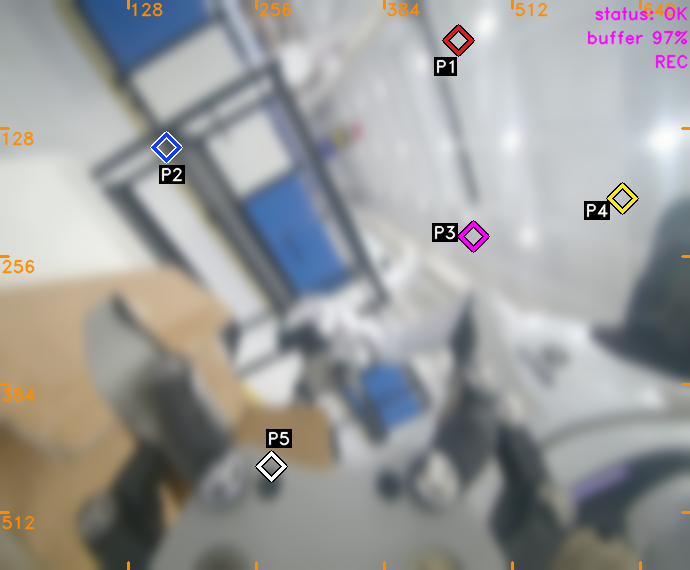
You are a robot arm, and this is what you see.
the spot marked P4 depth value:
3.30 m
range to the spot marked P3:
5.63 m
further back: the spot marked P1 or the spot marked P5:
the spot marked P1
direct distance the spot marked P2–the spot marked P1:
4.93 m
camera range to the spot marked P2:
0.72 m
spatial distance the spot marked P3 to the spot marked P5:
6.21 m
